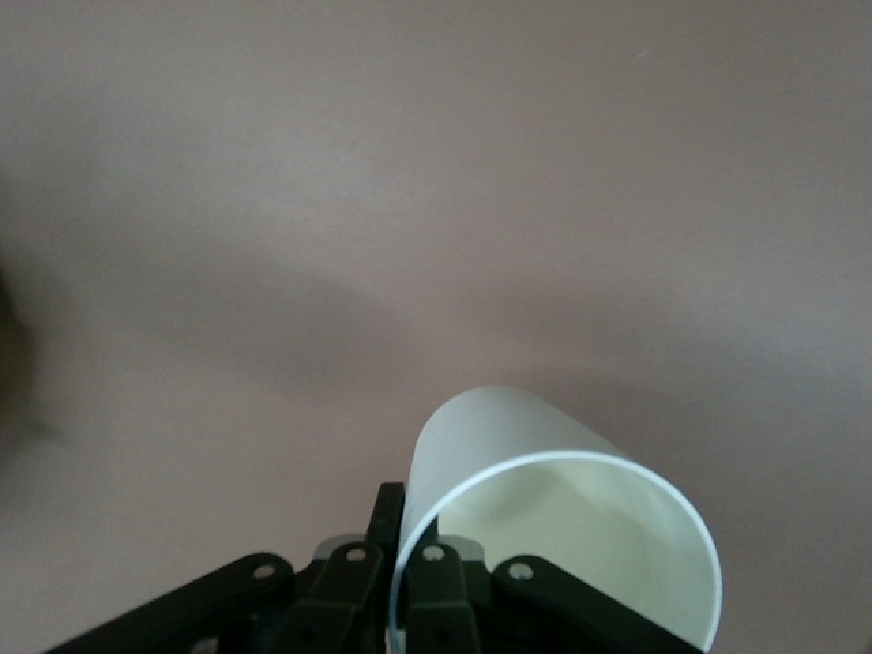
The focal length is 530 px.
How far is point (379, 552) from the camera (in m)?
0.12
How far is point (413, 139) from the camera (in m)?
0.30
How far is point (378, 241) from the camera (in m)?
0.31
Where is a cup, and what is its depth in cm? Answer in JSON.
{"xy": [527, 507], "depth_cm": 21.5}
